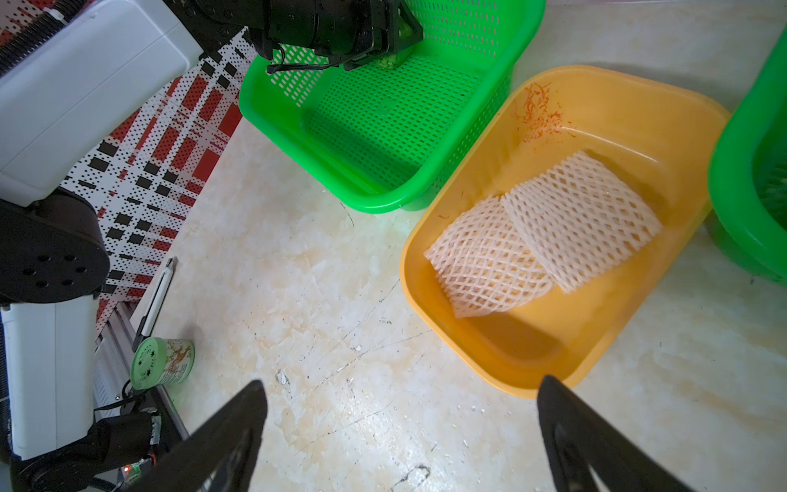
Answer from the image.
Query: Tell me the along-axis distance from the gripper's tips to the yellow tub seen at 617,111. (Unit: millimeters)
Result: 201 mm.
Query: Teleop check: in the wrist view, should I jog up or down to line up with the yellow tub seen at 617,111, and how far in millimeters?
Result: Up 75 mm.
Query: What's the sideways correction so the jaws line up with the yellow tub seen at 617,111 in millimeters?
Result: Right 191 mm.
